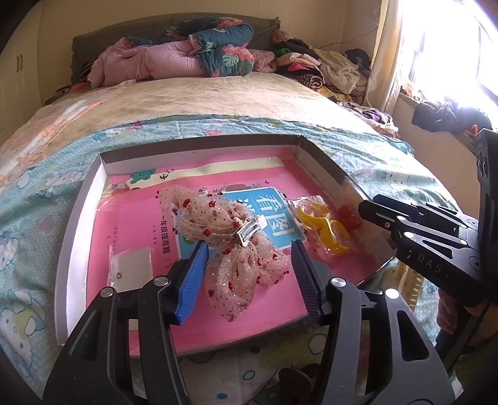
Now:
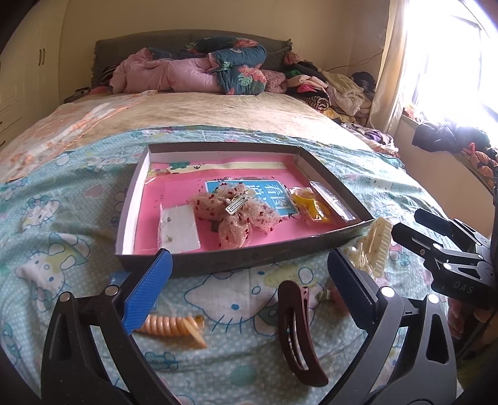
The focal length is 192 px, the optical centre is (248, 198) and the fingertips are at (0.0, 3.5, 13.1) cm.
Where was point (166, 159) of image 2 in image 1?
[126, 169]
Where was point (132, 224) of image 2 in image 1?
[78, 275]
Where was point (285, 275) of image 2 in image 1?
[289, 350]
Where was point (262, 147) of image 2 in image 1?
[251, 140]
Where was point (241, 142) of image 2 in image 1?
[224, 135]
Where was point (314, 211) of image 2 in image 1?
[328, 237]
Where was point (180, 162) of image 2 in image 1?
[143, 170]
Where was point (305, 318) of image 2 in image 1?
out of view
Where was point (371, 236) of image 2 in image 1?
[402, 269]
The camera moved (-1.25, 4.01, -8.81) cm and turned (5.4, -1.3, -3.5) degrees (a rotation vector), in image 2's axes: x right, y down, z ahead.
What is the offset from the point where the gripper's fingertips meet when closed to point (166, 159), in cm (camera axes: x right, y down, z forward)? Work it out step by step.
Match in image 1: (126, 169)
Lens distortion: too large to triangulate
Depth by eye ≈ 31.3 cm
Right of the camera ≈ -14.4 cm
Down from the camera ≈ -6.8 cm
Offset = (right, down, depth) - fingertips = (-14.4, -6.8, 31.3) - (0.0, 3.5, 13.1) = (-14.4, -10.3, 18.2) cm
Between the fingers? no
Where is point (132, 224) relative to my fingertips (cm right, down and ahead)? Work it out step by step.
Match in image 1: (78, 275)
Lens distortion: too large to triangulate
Depth by eye ≈ 18.5 cm
Right of the camera ≈ -13.0 cm
Down from the camera ≈ 2.9 cm
Offset = (right, down, depth) - fingertips = (-13.0, 2.9, 18.5) - (0.0, 3.5, 13.1) = (-13.0, -0.6, 5.4) cm
Between the fingers? no
